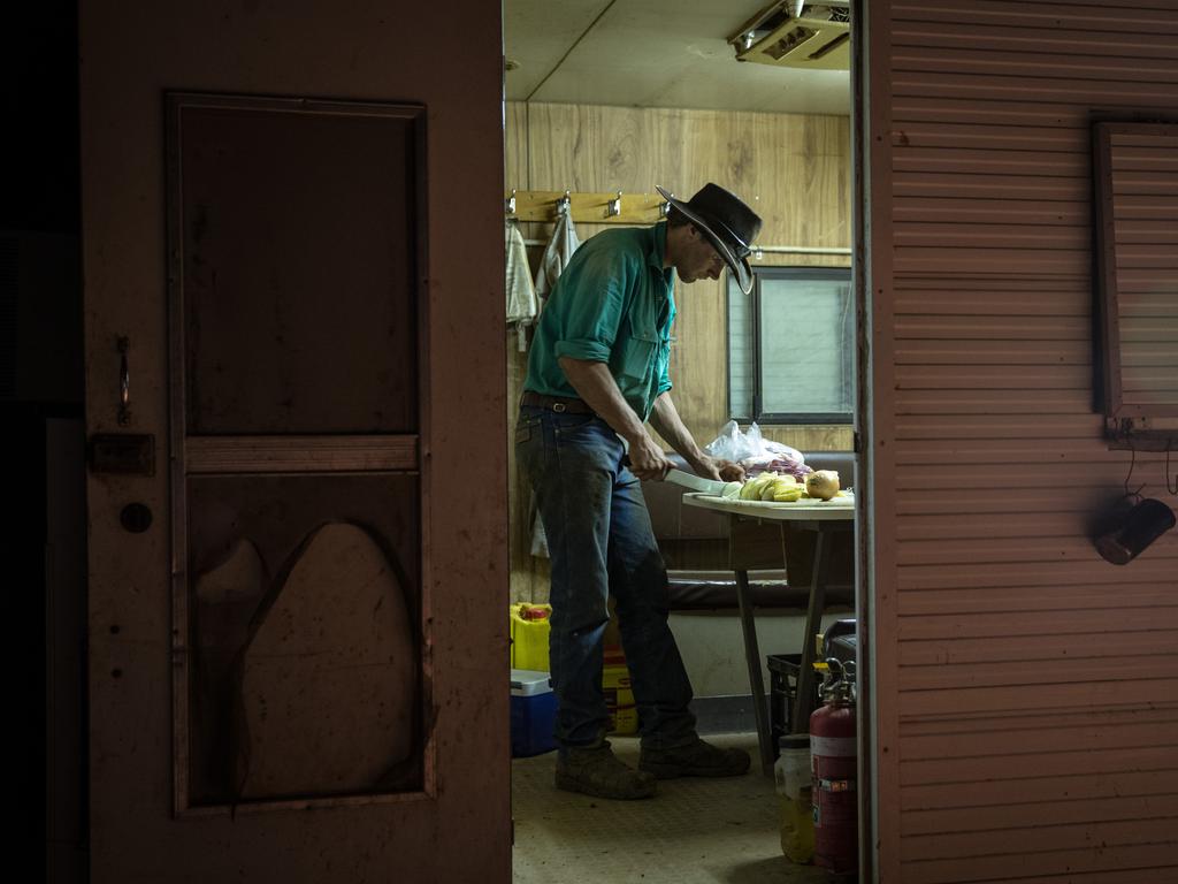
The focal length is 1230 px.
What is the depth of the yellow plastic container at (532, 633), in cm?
528.1
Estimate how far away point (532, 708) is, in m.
4.738
